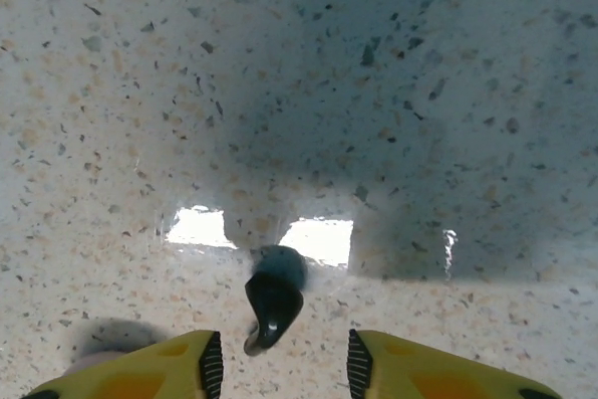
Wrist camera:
**Question:** Say how far the tool tip is from the black earbud @ <273, 305>.
**Answer:** It's 13 mm.

